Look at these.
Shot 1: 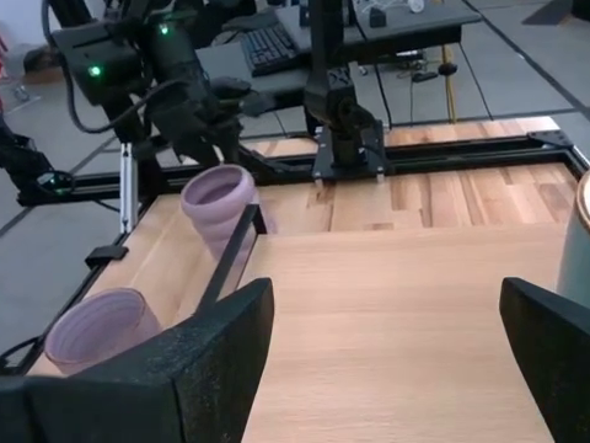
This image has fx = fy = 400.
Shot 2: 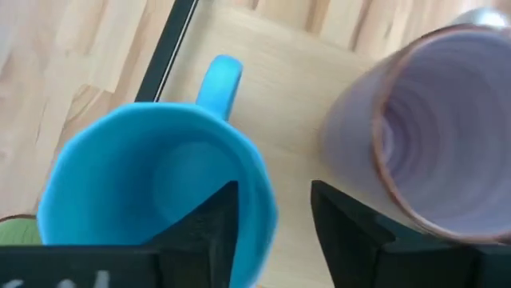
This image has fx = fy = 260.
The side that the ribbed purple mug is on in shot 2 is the right.
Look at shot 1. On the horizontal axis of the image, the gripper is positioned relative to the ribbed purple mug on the right.
